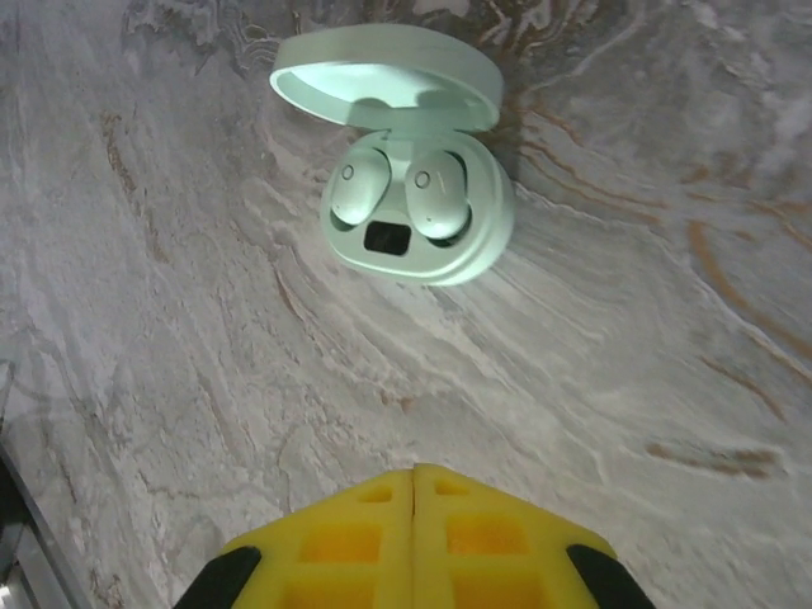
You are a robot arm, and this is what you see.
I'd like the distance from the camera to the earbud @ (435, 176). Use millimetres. 119 mm from the camera.
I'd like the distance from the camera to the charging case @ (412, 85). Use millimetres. 128 mm from the camera.
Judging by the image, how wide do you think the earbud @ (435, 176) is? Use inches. 0.6 in wide.
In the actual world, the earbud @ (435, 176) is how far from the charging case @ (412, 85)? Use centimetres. It comes to 2.8 cm.
